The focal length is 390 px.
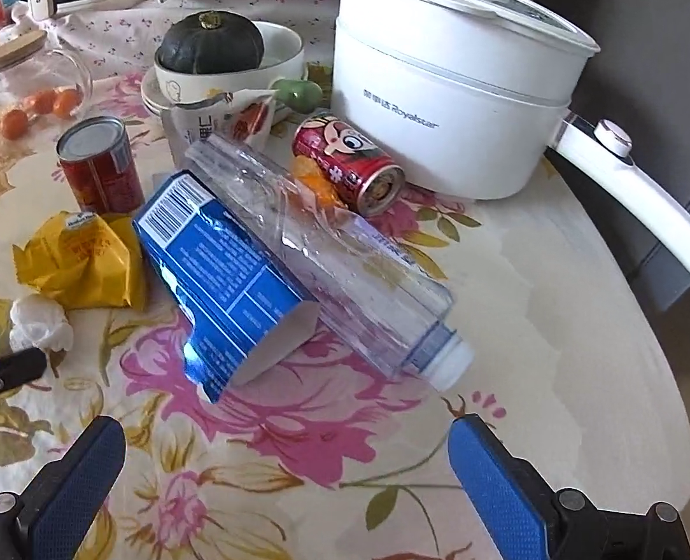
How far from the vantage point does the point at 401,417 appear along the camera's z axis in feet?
0.706

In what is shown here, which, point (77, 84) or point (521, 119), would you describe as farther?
point (77, 84)

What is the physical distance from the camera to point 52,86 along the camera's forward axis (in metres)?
0.336

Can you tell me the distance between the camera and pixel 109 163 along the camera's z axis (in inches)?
8.42

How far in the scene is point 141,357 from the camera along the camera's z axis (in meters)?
0.214

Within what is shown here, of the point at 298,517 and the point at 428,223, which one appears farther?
the point at 428,223

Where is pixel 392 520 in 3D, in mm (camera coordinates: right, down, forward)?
(29, 125, 177)

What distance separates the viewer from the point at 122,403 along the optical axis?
19.4 centimetres

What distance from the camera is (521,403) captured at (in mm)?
230

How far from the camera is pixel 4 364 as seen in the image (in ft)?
0.457

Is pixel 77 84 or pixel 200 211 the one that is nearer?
pixel 200 211

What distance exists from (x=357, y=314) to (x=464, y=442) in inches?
4.26

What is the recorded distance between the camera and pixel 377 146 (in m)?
0.312

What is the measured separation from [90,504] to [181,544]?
0.115 m

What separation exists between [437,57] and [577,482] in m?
0.294

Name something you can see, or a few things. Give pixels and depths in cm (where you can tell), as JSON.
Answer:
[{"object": "flowered tabletop", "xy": [542, 369], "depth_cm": 24.8}, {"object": "yellow wrapper", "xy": [77, 261], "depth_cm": 22.2}, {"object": "clear bottle", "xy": [325, 254]}, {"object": "blue carton", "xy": [217, 280], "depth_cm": 19.8}]

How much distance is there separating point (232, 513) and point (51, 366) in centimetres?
15.1

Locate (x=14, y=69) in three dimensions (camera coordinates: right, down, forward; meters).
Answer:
(-0.337, -0.240, 0.261)
